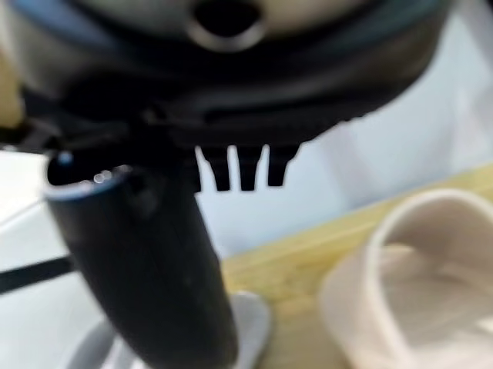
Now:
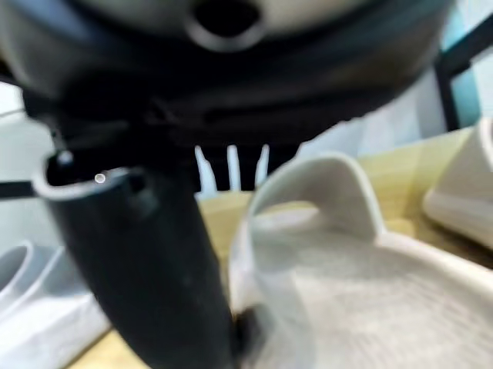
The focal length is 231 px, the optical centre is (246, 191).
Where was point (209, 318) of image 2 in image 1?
on the gripper
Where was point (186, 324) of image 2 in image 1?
on the gripper
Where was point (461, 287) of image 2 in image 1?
out of view
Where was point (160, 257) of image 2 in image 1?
on the gripper
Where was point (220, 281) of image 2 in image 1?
on the gripper
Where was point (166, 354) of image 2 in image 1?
on the gripper
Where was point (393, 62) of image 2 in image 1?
on the gripper
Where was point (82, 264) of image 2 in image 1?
on the gripper
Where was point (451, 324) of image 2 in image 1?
out of view
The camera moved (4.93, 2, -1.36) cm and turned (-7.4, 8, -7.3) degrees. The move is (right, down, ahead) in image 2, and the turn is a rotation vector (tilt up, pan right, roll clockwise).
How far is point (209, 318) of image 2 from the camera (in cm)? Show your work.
Same point in image 1: it moves with the camera, so can't triangulate
Depth by eye ≈ 7.1 cm
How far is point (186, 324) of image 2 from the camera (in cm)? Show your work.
Same point in image 1: it moves with the camera, so can't triangulate
Depth by eye ≈ 6.6 cm
